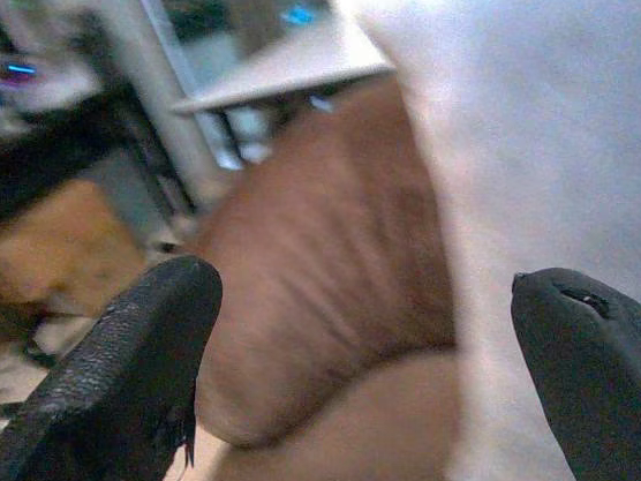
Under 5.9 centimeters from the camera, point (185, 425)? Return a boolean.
false

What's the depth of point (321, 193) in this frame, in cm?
61.0 centimeters from the camera.

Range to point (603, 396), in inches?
Estimated at 2.7 inches.

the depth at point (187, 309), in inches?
Somewhere near 3.3 inches.

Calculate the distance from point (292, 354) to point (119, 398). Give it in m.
~0.560 meters

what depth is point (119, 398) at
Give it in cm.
It's about 6.2 centimeters away.

